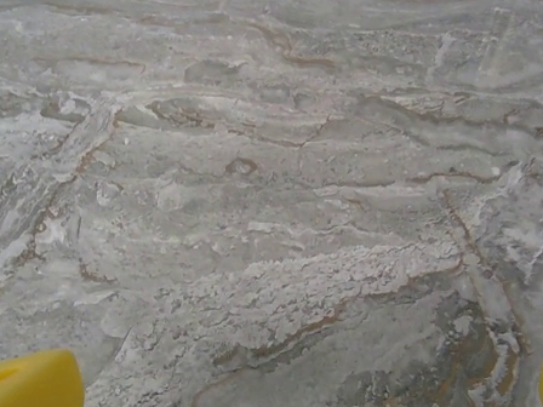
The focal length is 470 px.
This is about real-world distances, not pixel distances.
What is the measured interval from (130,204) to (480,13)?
26.3cm

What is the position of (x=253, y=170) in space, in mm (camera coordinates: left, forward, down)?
(8, 230, -16)

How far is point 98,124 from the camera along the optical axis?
0.826 ft

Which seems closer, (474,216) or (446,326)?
(446,326)

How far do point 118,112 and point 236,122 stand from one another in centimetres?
6.4

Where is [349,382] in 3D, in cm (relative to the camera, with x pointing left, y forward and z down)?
(-2.8, 16.8, 6.3)

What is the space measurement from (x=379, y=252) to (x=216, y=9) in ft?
0.691

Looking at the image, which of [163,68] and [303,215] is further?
[163,68]

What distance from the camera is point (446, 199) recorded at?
0.216 m

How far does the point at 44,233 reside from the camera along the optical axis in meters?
0.211

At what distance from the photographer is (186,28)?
306 mm

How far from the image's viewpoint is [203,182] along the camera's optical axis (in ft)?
0.741

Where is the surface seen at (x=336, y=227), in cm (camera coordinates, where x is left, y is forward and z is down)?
(-2.9, 20.8, 1.0)

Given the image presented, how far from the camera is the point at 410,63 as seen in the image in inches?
10.99

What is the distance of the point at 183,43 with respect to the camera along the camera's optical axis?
295 mm

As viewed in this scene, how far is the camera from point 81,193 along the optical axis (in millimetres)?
224

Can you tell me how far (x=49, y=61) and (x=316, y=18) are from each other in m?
0.168

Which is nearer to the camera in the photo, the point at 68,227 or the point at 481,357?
the point at 481,357

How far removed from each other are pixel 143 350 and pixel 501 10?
0.313 meters

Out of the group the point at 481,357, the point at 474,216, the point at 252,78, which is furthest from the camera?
the point at 252,78

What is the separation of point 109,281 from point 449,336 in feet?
0.442

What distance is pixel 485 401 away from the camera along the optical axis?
0.161 m

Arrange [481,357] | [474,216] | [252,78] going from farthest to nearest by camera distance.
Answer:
[252,78]
[474,216]
[481,357]
